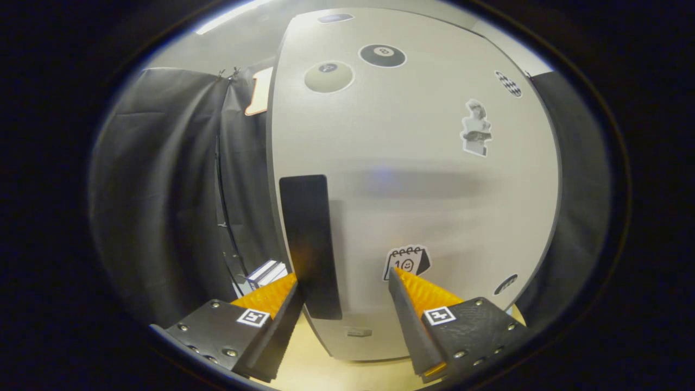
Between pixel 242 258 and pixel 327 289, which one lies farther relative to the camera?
pixel 242 258

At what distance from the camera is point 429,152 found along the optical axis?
134 millimetres

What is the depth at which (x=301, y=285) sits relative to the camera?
0.380ft

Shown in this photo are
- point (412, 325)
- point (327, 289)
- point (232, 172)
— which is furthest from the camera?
point (232, 172)

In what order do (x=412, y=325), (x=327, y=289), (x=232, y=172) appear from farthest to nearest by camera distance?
(x=232, y=172), (x=327, y=289), (x=412, y=325)

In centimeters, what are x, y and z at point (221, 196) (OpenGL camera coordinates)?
(-55.4, 3.1, -61.3)

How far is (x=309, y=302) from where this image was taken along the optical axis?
120 mm

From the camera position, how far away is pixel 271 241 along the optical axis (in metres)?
0.66

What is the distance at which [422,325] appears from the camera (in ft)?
0.21

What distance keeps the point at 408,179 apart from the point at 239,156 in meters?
0.69

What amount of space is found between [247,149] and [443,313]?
747 mm

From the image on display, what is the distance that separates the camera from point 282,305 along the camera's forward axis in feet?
0.28

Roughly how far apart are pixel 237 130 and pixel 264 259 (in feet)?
2.12

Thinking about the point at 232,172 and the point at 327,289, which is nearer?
the point at 327,289

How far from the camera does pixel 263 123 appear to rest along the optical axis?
0.56 metres

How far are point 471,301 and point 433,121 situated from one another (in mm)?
158

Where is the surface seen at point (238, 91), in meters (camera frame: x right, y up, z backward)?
(-0.506, 0.571, -0.515)

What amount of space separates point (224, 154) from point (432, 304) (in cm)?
81.7

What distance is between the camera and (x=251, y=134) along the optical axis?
56.6 cm

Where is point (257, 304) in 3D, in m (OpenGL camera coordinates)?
(-0.057, -0.071, -0.080)

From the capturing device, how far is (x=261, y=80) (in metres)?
0.47

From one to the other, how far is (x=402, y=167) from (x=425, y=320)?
124 mm
